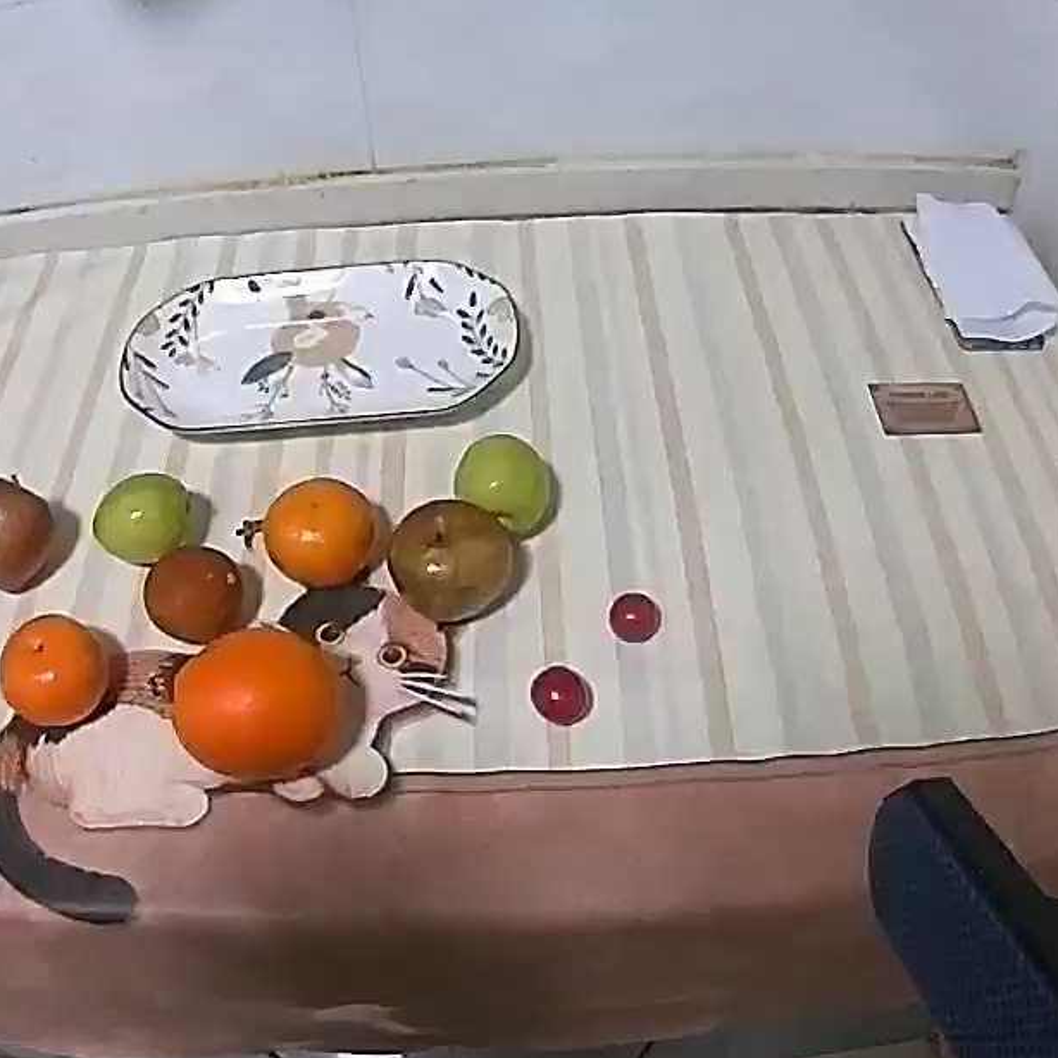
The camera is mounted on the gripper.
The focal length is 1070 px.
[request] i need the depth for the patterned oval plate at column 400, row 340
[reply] 74.3 cm
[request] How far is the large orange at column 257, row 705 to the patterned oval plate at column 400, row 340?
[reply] 32.6 cm
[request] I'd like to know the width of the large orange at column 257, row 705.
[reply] 8.8 cm
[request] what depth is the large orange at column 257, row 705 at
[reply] 49.9 cm
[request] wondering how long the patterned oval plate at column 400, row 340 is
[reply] 27.9 cm
